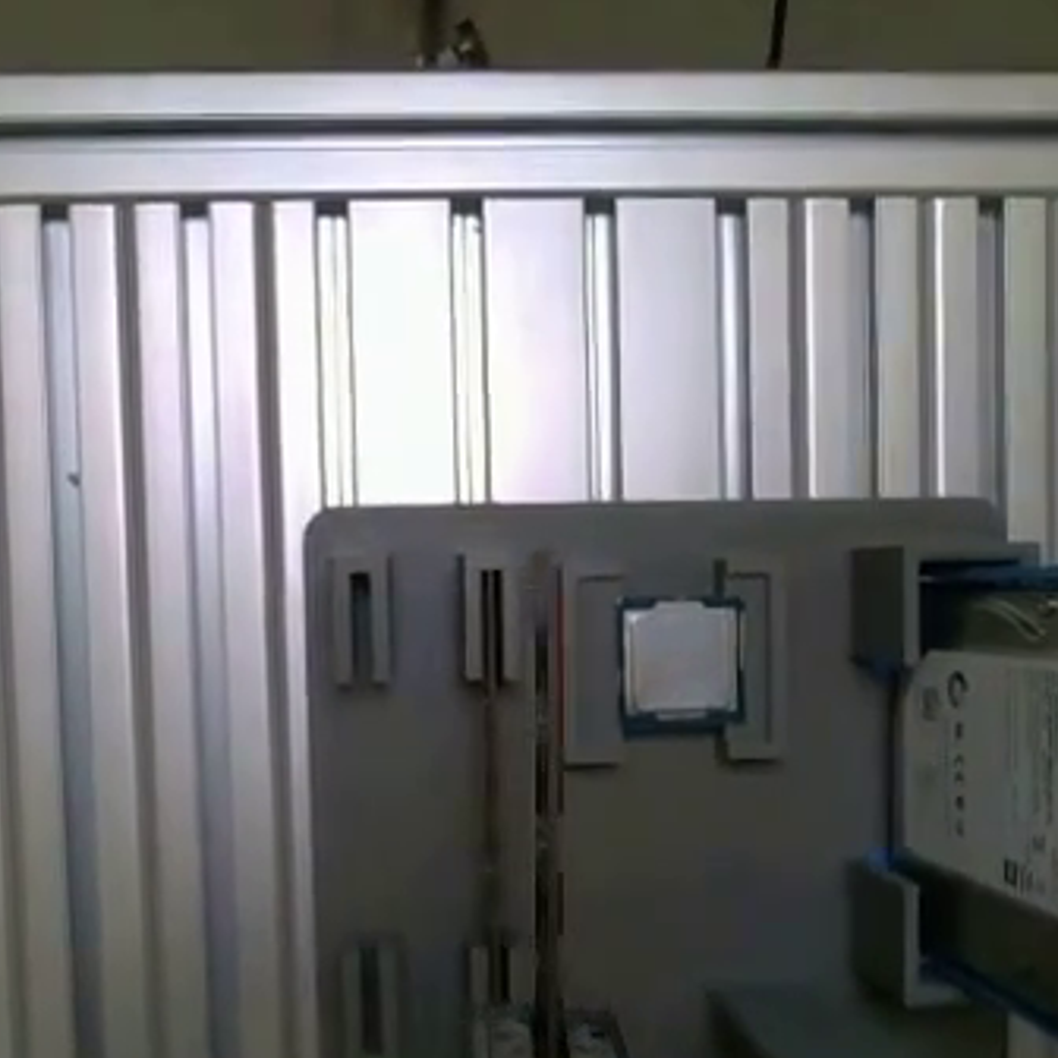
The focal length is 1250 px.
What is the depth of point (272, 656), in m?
0.363
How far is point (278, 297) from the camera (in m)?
0.359
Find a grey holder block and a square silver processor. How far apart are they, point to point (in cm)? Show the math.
Grey holder block: pixel (883, 921), depth ≈ 34.7 cm
Square silver processor: pixel (681, 643), depth ≈ 35.0 cm
Gap across the image ≈ 9.6 cm
Depth gap = 35.0 - 34.7 = 0.3 cm
Total distance = sqrt(gap across the image^2 + depth gap^2) = sqrt(9.6^2 + 0.3^2) = 9.6 cm
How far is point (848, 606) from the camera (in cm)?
36.3
